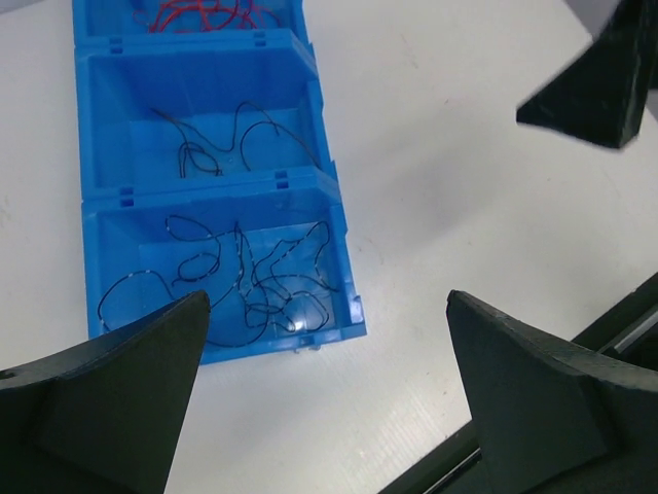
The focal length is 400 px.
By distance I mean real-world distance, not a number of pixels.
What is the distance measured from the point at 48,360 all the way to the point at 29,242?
434mm

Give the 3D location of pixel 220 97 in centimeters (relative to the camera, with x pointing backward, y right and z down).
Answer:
(-45.3, -12.6, -17.6)

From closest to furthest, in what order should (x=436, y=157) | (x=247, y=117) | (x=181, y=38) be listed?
(x=181, y=38), (x=247, y=117), (x=436, y=157)

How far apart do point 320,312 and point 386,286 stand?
0.277 ft

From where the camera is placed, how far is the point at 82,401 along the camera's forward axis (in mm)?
74

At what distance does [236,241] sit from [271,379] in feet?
0.508

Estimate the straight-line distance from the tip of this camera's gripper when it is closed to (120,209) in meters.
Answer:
0.266

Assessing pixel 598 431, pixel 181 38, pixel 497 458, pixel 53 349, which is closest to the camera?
pixel 598 431

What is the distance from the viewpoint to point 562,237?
52.6 centimetres

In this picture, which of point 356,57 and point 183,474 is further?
point 356,57

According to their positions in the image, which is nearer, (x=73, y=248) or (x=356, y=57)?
(x=73, y=248)

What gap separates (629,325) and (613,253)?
95 mm

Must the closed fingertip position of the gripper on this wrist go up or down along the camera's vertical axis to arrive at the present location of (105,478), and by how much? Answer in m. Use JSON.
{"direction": "down", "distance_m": 0.029}

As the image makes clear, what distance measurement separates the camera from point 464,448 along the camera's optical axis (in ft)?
1.469

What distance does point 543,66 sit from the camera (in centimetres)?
58.5

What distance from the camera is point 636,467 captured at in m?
0.061

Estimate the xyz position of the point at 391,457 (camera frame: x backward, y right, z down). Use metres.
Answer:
(-0.433, 0.064, 0.220)

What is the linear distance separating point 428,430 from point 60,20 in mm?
651

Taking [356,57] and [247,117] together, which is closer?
[247,117]

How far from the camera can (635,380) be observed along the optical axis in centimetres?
6.8

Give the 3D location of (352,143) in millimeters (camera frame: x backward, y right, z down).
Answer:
(-510, 26, -139)

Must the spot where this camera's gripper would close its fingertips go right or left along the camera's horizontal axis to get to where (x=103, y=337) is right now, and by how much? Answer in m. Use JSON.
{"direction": "left", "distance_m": 0.055}

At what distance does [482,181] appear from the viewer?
52.6 centimetres

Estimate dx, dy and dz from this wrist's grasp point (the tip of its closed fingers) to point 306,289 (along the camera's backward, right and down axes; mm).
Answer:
(-305, -26, 24)

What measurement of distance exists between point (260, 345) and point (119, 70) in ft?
0.975

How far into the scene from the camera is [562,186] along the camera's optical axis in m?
0.544

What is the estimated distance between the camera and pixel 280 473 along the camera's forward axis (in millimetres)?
412
